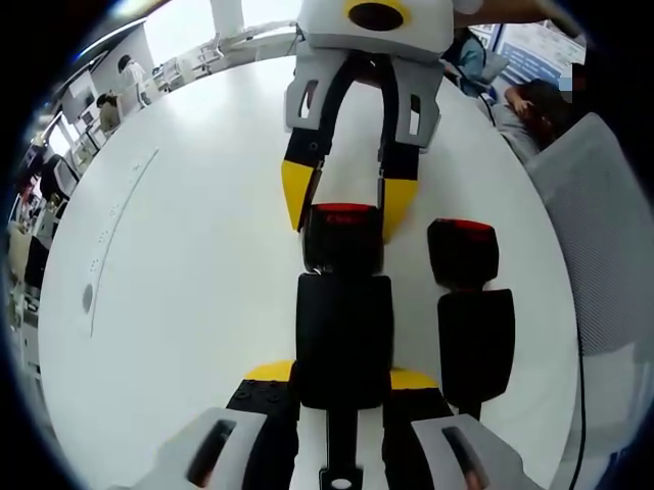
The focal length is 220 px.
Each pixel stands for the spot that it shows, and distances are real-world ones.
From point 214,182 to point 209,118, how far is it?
16.5 centimetres

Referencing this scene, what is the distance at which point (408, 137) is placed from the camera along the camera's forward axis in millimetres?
114

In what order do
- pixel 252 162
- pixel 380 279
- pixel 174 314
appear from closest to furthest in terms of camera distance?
pixel 380 279 → pixel 174 314 → pixel 252 162

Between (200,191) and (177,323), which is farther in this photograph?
(200,191)

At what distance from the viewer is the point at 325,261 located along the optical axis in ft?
0.43

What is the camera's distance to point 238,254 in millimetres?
151

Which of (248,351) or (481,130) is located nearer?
(248,351)

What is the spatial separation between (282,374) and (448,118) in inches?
14.06

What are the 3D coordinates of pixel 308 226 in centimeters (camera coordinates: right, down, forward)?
(-1.8, -2.2, 13.7)

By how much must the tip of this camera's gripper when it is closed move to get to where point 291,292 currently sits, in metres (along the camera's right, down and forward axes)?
(-0.034, -0.037, 0.026)

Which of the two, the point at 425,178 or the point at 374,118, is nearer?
the point at 425,178

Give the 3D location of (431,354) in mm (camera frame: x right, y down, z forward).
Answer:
(64, 64, 126)

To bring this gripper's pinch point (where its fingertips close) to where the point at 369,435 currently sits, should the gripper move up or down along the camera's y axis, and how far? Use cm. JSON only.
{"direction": "down", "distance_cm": 5.5}

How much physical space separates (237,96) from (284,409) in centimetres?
41.8

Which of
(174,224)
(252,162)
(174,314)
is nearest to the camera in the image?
(174,314)

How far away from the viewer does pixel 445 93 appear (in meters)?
0.29

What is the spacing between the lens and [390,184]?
12.9cm

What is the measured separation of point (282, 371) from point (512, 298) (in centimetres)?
14.8

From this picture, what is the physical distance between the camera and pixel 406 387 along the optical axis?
7.8 centimetres

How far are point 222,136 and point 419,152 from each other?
235mm

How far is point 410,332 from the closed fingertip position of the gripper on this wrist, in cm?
4.9

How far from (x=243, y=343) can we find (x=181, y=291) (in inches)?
2.76

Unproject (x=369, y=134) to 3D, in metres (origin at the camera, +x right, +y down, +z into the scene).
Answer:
(0.036, -0.139, 0.207)

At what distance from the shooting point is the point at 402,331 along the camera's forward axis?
0.433ft

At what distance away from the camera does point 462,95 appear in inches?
11.75

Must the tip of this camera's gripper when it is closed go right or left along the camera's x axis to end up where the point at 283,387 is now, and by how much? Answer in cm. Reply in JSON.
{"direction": "left", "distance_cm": 2.6}

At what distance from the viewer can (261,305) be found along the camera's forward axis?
138 millimetres
